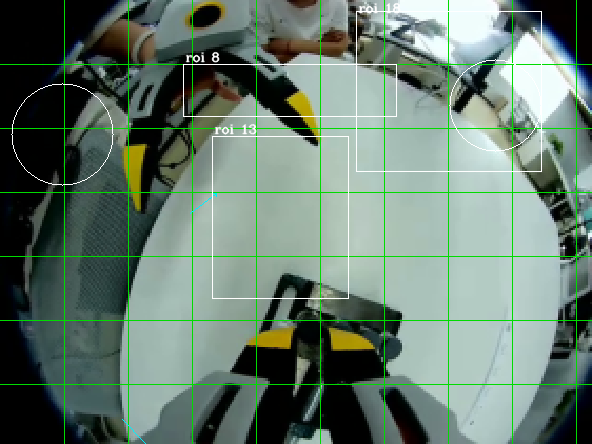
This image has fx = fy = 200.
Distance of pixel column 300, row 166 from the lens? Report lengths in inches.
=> 9.0in
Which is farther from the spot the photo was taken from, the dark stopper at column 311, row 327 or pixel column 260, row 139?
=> pixel column 260, row 139
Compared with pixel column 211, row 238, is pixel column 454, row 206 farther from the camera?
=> yes
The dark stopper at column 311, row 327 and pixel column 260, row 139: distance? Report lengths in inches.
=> 9.2in
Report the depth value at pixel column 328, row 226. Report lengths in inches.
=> 8.2in
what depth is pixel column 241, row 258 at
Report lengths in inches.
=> 7.6in
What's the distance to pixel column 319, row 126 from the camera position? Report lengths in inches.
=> 9.9in
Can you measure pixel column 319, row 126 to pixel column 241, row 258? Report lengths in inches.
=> 8.2in
